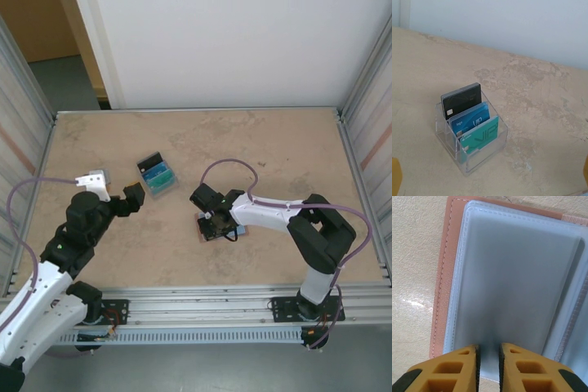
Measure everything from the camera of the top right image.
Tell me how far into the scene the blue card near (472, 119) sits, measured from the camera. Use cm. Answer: Approximately 33.2 centimeters.
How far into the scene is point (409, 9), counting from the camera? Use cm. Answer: Approximately 56.3 centimeters.
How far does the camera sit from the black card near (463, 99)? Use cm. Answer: Approximately 33.7 centimeters.
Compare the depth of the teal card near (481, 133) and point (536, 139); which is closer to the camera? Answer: The teal card near (481, 133).
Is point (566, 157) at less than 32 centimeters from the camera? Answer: No.
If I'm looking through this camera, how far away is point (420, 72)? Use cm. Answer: Approximately 43.4 centimeters.
